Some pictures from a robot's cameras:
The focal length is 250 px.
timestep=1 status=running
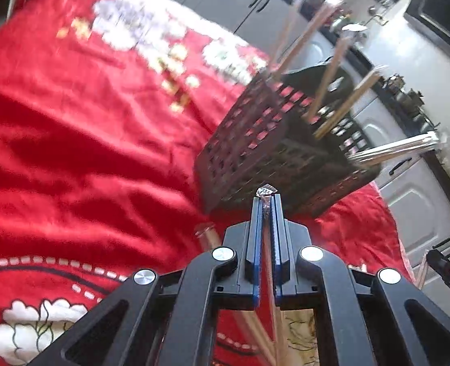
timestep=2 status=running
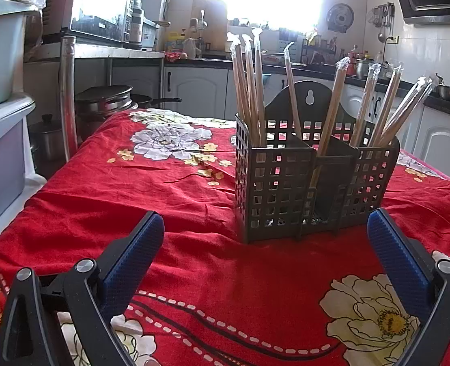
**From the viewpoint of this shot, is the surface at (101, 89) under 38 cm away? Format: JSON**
{"value": false}

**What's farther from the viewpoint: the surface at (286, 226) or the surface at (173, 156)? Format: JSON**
{"value": "surface at (173, 156)"}

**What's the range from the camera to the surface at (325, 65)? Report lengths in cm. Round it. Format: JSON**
{"value_cm": 176}

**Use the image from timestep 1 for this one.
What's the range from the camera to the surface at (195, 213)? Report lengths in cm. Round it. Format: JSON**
{"value_cm": 22}

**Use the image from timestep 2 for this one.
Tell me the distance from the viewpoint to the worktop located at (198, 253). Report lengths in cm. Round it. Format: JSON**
{"value_cm": 23}

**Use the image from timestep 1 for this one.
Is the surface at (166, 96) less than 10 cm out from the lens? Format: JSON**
{"value": false}

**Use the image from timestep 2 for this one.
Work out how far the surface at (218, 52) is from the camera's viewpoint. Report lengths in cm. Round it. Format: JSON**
{"value_cm": 180}

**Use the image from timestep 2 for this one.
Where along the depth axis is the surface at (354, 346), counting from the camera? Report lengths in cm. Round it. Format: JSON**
{"value_cm": 14}

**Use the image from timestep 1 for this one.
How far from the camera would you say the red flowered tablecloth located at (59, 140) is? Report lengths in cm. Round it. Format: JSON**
{"value_cm": 16}

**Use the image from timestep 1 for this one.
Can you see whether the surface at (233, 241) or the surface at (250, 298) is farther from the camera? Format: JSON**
{"value": "surface at (233, 241)"}

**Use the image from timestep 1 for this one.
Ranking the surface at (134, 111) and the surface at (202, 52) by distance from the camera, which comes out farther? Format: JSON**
{"value": "surface at (202, 52)"}

